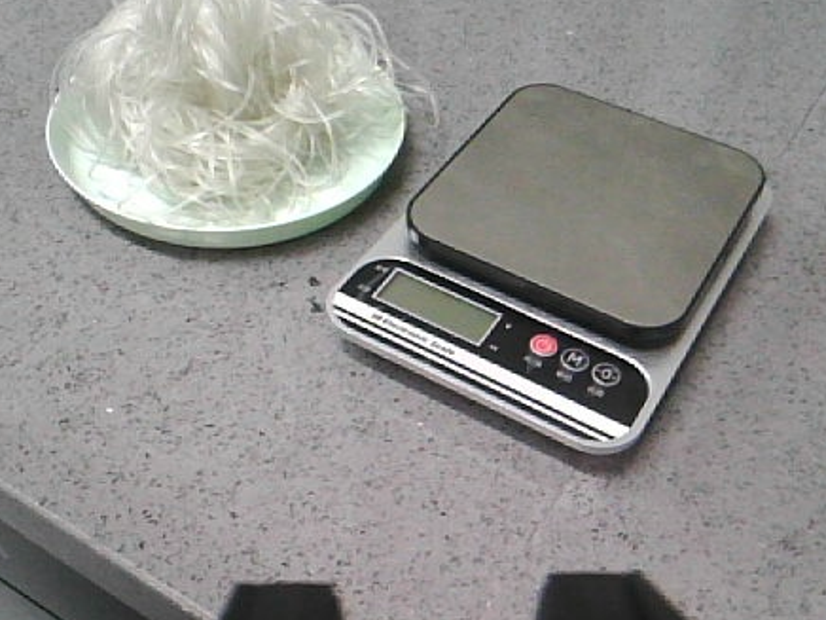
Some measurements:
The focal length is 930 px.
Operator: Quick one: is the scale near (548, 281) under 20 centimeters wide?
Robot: yes
